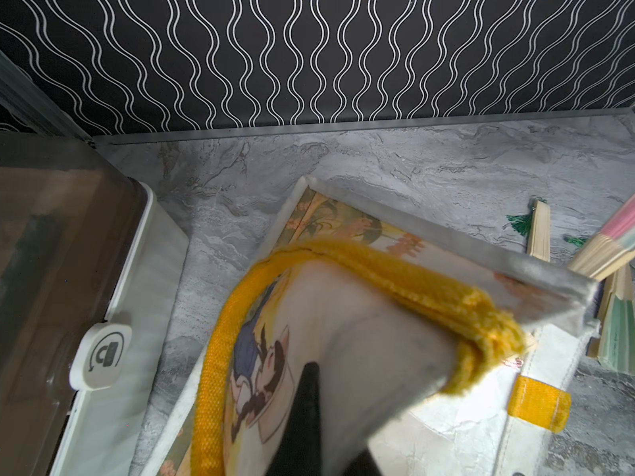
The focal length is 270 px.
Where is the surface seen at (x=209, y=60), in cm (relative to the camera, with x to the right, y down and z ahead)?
(-16.6, -25.7, 40.4)

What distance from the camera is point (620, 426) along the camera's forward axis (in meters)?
0.35

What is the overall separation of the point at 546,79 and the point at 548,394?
0.55 meters

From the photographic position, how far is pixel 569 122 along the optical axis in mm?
531

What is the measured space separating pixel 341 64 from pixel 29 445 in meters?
0.53

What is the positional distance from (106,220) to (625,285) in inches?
27.90

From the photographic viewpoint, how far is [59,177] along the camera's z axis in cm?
21.7

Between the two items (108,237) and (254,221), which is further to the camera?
(254,221)

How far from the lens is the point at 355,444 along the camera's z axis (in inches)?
2.60

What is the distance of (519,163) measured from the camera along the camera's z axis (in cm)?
49.0

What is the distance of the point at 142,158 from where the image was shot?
0.47 m

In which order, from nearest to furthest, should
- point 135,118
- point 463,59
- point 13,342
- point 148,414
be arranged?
point 13,342
point 148,414
point 463,59
point 135,118

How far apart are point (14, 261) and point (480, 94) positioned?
0.68 m

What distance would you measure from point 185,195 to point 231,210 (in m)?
0.08

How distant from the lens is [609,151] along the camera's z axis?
505 mm

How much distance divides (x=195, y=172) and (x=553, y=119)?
28.42 inches

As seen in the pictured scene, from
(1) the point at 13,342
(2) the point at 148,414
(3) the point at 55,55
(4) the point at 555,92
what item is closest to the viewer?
(1) the point at 13,342

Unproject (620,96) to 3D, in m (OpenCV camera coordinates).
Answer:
(0.667, -0.290, 0.547)

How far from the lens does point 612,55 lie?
458 mm

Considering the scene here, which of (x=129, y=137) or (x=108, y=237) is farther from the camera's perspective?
(x=129, y=137)

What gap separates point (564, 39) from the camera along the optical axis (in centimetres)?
42.2

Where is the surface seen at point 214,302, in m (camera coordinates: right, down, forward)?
(-0.148, 0.086, 0.392)

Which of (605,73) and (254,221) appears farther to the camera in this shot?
(605,73)
